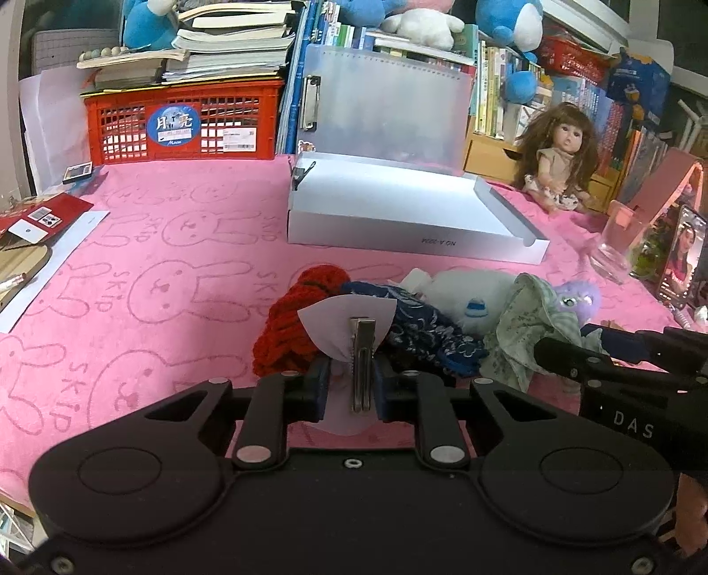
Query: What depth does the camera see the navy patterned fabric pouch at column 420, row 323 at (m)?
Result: 0.182
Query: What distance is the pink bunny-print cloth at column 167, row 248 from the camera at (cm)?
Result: 28.0
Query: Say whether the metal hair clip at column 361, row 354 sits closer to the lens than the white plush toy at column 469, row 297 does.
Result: yes
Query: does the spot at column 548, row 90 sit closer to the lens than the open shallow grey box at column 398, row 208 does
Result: no
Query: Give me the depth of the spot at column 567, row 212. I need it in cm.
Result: 57.1
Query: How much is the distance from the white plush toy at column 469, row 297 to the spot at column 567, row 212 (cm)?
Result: 53.0
